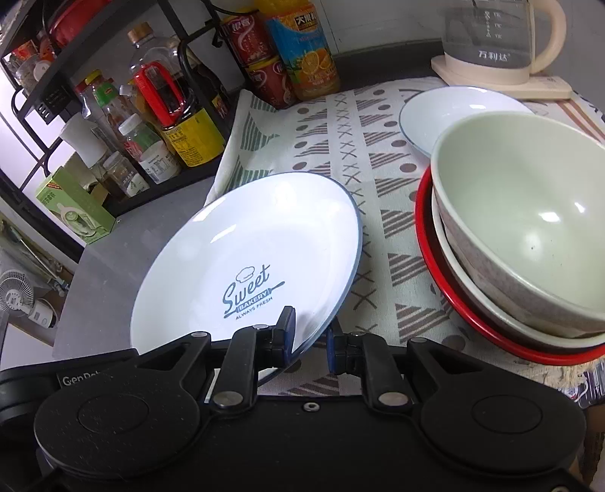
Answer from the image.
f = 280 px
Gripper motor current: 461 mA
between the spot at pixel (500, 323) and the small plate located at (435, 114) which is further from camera Comparing how far the spot at pixel (500, 323) and the small plate located at (435, 114) are from the camera, the farther is the small plate located at (435, 114).
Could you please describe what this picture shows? A black gripper is holding a white plate with a blue rim over a patterned cloth on a counter, with stacked bowls to the right and a rack of bottles and jars to the left.
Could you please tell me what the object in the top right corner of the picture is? It is a clear kettle or jug with a cream-coloured handle and base.
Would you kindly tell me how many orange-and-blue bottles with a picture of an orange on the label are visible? There is one such bottle.
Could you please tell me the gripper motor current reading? It is 461 mA.
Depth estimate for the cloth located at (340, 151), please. The cloth located at (340, 151) lies at roughly 314mm from the camera.
